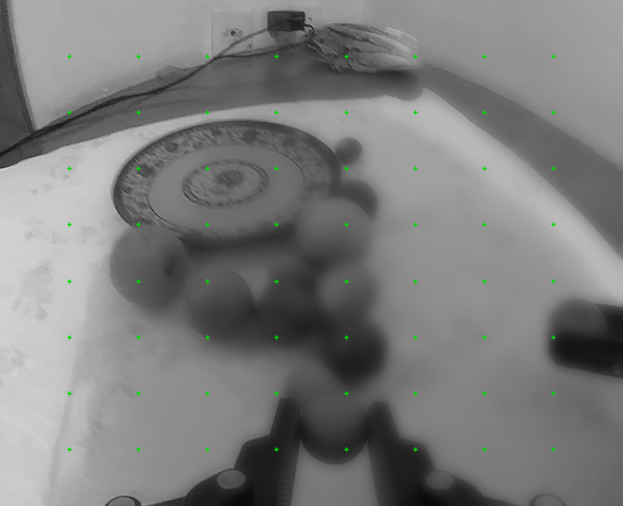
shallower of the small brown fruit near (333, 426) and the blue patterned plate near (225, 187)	the small brown fruit
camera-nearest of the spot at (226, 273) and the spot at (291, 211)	the spot at (226, 273)
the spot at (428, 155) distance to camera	35 cm
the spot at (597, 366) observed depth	12 cm
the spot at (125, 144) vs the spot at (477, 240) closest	the spot at (477, 240)
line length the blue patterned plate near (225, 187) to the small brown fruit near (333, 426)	21 cm
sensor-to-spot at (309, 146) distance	31 cm
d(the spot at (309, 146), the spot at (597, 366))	27 cm
